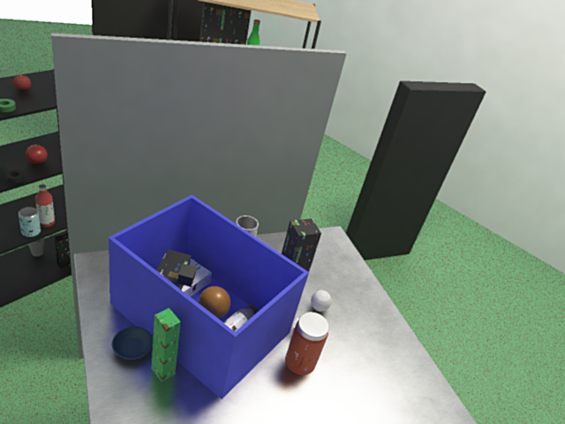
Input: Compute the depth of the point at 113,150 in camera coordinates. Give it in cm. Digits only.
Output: 149.3
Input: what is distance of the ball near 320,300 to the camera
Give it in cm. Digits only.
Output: 131.5
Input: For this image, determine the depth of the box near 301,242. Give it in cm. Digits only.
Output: 128.2
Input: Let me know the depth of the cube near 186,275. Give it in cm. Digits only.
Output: 114.0
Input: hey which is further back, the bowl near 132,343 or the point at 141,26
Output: point at 141,26
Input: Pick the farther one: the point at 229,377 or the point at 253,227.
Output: point at 253,227
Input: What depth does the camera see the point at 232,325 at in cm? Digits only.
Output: 119.2
